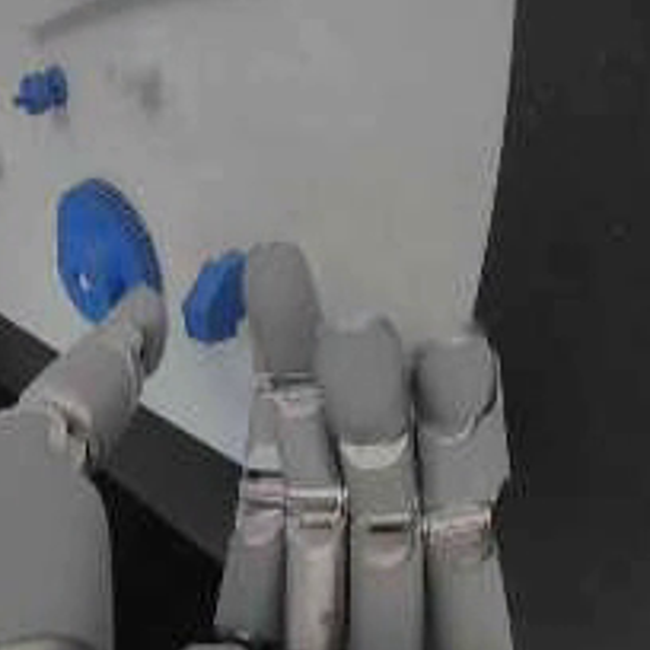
The depth of the small blue peg at pixel (215,297) is 129 millimeters.
Between the spot at (46,313) and the spot at (227,272), the one that lies farther from the camera is the spot at (46,313).
The spot at (253,52) appears at a camera distance of 109 millimeters.
Seen from the camera, the spot at (291,62) lies at a depth of 107 millimeters.
